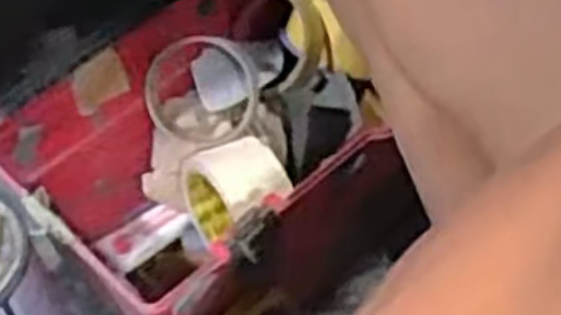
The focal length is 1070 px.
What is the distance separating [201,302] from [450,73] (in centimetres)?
25.4

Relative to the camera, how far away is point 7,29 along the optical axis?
0.72 meters

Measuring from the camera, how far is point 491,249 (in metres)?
0.35

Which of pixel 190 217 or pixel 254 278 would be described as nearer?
pixel 254 278

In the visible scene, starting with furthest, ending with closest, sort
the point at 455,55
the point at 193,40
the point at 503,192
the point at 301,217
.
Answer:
1. the point at 193,40
2. the point at 301,217
3. the point at 455,55
4. the point at 503,192

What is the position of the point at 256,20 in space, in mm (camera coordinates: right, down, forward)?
(-19, -107, 836)

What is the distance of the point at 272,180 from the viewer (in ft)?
2.54

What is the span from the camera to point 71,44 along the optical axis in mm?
757

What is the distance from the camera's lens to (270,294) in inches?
29.01

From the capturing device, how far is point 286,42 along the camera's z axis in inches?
31.97

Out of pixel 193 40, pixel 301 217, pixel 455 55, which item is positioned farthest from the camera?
pixel 193 40

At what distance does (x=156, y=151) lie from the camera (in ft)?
2.68

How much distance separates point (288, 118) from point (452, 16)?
1.137ft

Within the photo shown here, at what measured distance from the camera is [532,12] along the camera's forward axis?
477 millimetres

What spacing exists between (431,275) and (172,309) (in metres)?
0.32

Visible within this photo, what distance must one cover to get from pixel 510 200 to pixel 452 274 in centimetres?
3.1

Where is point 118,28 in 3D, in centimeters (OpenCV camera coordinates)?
(-11.6, -9.3, 77.2)

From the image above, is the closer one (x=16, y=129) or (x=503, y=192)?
(x=503, y=192)

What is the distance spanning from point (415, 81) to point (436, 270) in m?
0.16

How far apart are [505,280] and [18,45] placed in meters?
0.47

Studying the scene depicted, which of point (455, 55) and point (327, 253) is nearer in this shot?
point (455, 55)

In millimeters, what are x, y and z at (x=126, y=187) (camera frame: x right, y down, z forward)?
(-119, 23, 829)

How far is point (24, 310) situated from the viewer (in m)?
0.72
